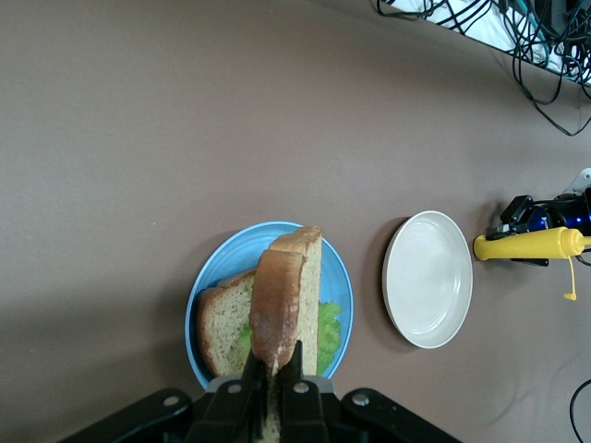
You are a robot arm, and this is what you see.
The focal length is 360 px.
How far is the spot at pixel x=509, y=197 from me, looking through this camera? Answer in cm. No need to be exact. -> About 72 centimeters.
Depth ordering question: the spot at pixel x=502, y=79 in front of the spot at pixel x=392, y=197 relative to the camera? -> No.
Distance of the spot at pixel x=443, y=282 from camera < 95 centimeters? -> Yes.
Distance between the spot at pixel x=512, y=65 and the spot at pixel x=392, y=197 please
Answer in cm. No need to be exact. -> About 50 centimeters.
